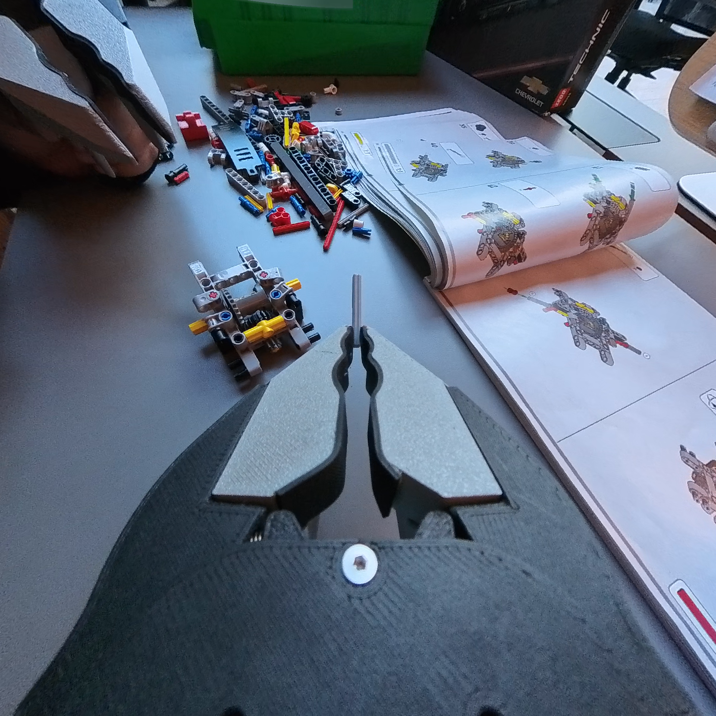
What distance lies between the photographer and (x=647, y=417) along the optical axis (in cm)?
18.3

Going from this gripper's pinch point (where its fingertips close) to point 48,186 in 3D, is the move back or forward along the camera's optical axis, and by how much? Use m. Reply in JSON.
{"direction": "forward", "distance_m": 0.102}

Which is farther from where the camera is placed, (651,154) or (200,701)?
(651,154)

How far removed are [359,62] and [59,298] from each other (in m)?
0.453

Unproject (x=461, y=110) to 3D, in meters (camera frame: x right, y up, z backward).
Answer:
(0.132, 0.318, -0.385)

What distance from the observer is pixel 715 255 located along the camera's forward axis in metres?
0.274

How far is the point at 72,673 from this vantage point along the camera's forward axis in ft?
0.136

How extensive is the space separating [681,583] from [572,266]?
210 millimetres

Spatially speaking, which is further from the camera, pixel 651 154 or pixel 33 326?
pixel 651 154

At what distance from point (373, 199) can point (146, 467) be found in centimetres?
25.9

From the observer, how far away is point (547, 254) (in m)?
0.219

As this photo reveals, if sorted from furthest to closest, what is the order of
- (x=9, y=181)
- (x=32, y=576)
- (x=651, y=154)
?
(x=651, y=154)
(x=9, y=181)
(x=32, y=576)

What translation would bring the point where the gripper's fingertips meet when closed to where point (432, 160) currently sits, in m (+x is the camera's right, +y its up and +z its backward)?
(0.078, 0.191, -0.159)

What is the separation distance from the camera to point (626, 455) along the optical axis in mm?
170

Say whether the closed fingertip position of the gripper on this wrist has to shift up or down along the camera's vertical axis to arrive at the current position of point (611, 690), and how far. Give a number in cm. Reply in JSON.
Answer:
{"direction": "down", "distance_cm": 5.6}

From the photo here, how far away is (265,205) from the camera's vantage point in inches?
10.29

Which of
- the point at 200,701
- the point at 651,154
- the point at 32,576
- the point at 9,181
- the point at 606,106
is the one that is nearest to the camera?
the point at 200,701

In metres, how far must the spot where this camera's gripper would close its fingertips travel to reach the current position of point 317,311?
0.067

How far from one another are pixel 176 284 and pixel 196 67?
37.9 cm

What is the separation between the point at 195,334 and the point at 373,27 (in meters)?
0.453

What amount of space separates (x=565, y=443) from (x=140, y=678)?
0.646ft

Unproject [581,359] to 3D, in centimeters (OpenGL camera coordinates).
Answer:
(14.9, -0.1, -20.0)

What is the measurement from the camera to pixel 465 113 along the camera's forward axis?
14.80 inches

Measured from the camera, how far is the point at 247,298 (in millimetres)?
183

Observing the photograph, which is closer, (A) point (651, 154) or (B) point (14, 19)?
(B) point (14, 19)

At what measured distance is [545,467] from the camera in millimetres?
170

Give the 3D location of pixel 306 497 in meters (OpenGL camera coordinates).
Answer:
(-0.012, -0.031, -0.068)
